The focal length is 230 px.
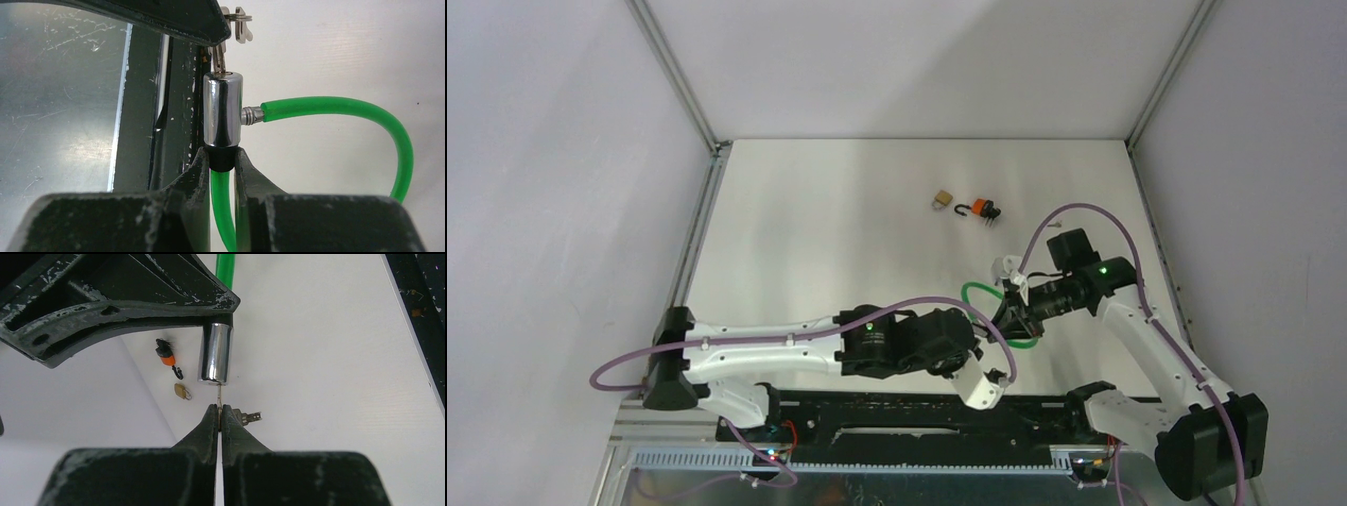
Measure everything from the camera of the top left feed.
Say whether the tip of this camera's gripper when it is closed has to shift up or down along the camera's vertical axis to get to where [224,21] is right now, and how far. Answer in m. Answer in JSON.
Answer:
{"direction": "up", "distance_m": 0.069}

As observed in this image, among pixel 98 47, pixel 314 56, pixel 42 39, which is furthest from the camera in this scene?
pixel 42 39

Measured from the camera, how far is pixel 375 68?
0.288 metres

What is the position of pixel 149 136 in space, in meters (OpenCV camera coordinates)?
(-0.111, 0.015, 0.334)

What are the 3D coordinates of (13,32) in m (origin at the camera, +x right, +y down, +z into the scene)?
(-0.421, -0.187, 0.447)

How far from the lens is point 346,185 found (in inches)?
10.60

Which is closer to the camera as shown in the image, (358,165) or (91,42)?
(358,165)

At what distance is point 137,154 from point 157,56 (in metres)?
0.155

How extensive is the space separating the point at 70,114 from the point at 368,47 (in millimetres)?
464

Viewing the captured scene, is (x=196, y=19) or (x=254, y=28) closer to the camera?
(x=196, y=19)

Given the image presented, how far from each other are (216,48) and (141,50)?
0.969 feet

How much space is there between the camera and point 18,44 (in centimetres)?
43.8

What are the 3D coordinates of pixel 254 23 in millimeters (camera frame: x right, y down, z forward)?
(46, -156, 340)

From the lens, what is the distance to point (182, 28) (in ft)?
0.338

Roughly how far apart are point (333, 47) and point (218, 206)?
27.4cm

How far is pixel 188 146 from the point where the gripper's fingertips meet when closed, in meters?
0.179

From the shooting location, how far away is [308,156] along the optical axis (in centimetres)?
28.5

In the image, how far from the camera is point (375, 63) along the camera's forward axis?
289mm

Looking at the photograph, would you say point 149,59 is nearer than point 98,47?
Yes

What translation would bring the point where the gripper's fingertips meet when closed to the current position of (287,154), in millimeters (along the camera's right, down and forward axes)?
(82, 19, 142)

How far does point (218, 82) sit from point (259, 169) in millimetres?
204

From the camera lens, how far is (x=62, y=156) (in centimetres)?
36.3

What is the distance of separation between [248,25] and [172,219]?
0.347 meters

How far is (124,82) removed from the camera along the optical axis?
0.364 m

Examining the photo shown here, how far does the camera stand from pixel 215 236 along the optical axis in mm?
291

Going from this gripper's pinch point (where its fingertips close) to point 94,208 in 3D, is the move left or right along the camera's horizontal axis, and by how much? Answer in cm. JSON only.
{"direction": "left", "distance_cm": 1.9}

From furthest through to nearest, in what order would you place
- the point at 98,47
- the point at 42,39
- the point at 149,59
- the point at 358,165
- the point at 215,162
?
1. the point at 42,39
2. the point at 98,47
3. the point at 149,59
4. the point at 358,165
5. the point at 215,162
